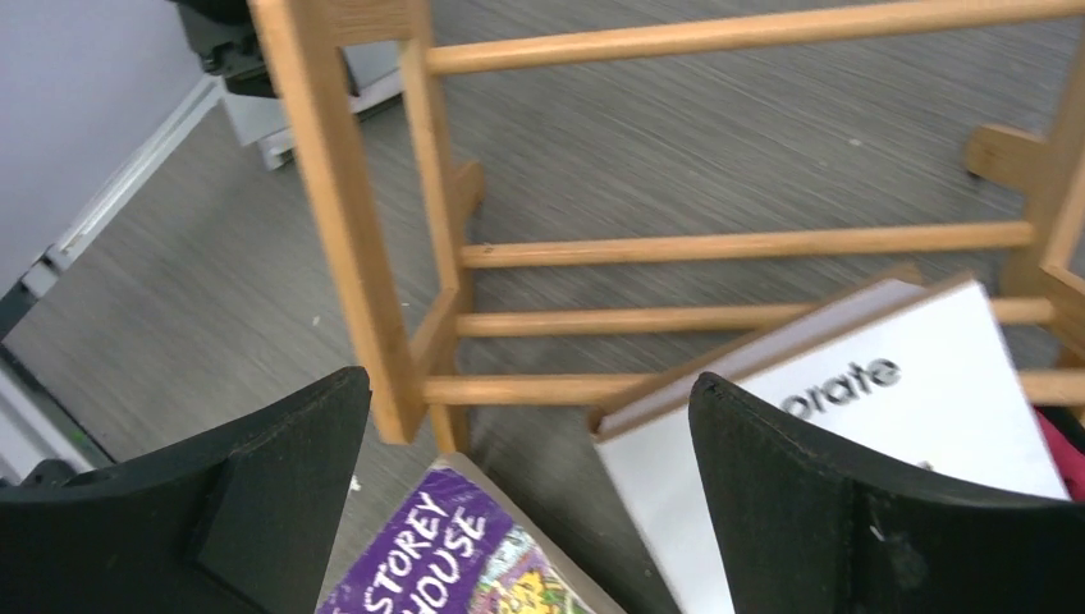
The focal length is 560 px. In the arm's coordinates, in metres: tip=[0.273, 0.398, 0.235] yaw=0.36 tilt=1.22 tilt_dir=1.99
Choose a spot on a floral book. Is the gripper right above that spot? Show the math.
Floral book: pixel (461, 557)
Where the gripper would land: (584, 454)
Offset right in the image ≈ -0.058 m
Offset up in the image ≈ -0.055 m
Image right, in the arm's axes = (cos(yaw), sin(yaw)) = (cos(0.36), sin(0.36)) = (0.936, 0.352)
Image up, in the arm's axes = (-sin(yaw), cos(yaw)) = (-0.352, 0.936)
Move = offset right * image right + offset up * image up = -0.058 * (0.936, 0.352) + (-0.055) * (-0.352, 0.936) = (-0.035, -0.072) m
New position = tip + move = (0.273, 0.398) + (-0.035, -0.072) = (0.238, 0.326) m
Distance to move = sqrt((-0.035)^2 + (-0.072)^2) = 0.080 m
Lined up (within 0.02 m)? 0.080 >= 0.02, so no
